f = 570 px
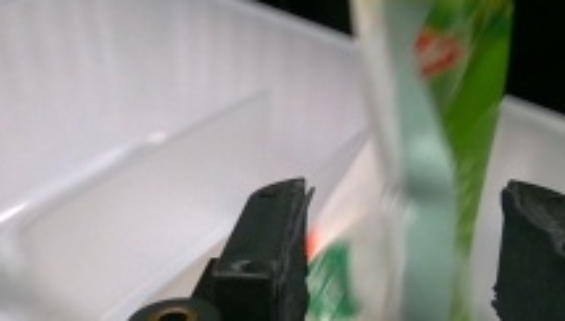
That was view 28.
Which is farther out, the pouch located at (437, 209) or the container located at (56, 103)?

The container is farther.

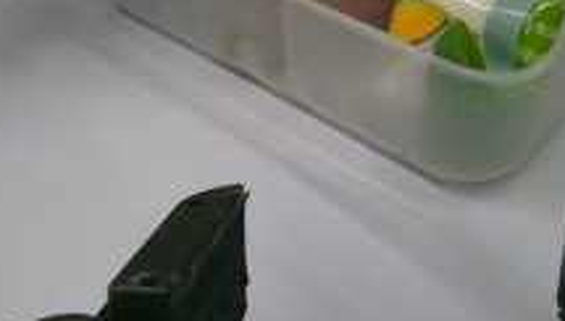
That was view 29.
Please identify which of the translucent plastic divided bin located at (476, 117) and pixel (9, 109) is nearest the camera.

The translucent plastic divided bin located at (476, 117) is the nearer one.

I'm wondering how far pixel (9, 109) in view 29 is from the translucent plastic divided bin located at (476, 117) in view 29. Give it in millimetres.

Looks like 181 millimetres.

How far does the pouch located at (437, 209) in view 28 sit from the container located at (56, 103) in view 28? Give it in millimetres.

My estimate is 211 millimetres.

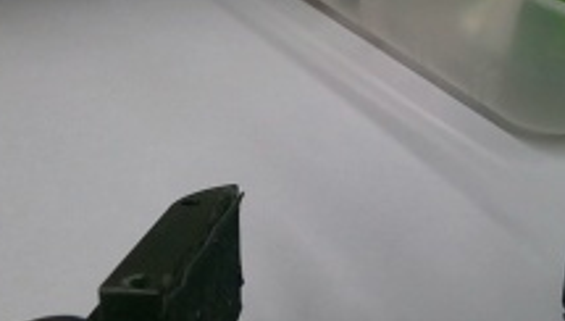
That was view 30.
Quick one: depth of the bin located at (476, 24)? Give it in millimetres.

The bin located at (476, 24) sits about 156 millimetres away.

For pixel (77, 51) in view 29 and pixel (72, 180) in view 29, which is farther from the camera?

I'd go with pixel (77, 51) in view 29.

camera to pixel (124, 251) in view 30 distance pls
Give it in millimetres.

Maybe 159 millimetres.

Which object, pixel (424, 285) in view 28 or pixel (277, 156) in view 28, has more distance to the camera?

The farther one is pixel (277, 156) in view 28.

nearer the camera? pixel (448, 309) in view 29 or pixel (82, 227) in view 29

Pixel (448, 309) in view 29 is nearer the lens.

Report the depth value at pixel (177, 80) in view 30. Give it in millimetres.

About 206 millimetres.

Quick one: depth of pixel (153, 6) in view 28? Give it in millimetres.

Roughly 287 millimetres from the viewpoint.

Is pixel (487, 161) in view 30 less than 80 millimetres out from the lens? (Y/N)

N

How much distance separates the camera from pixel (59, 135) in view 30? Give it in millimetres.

192 millimetres.

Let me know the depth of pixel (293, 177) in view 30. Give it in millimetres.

171 millimetres from the camera.

